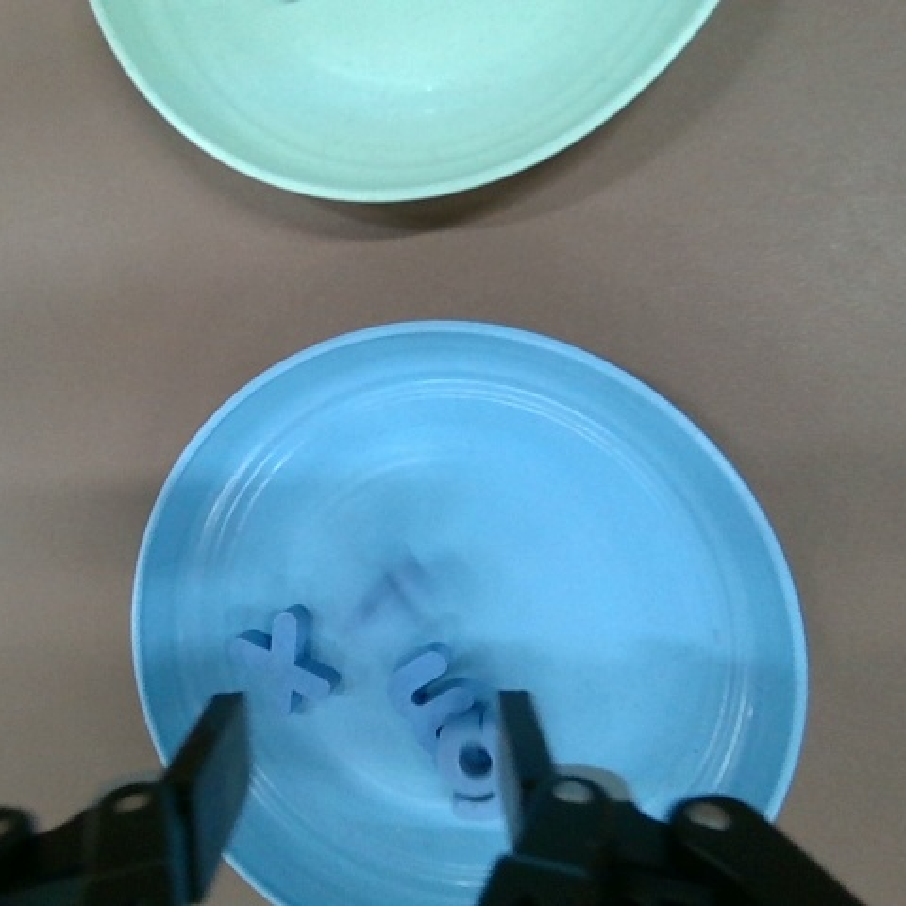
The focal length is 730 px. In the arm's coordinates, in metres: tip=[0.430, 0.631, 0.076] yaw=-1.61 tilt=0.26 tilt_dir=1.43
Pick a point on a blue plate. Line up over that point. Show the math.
Blue plate: at (476, 489)
Going straight down, the gripper lands at: (442, 619)
Error right in the picture ≈ 0.011 m
Error up in the picture ≈ 0.042 m
Picture right, in the arm's axes = (cos(yaw), sin(yaw)) = (cos(-1.61), sin(-1.61)) = (-0.039, -0.999)
Picture up, in the arm's axes = (-sin(yaw), cos(yaw)) = (0.999, -0.039)
Move = error right × picture right + error up × picture up = 0.011 × (-0.039, -0.999) + 0.042 × (0.999, -0.039) = (0.042, -0.013) m
Target = tip + move = (0.430, 0.631) + (0.042, -0.013) = (0.472, 0.618) m
Length of the move = √(0.042² + (-0.013)²) = 0.044 m
Lined up before the move (within 0.02 m)? 0.044 ≥ 0.02, so no
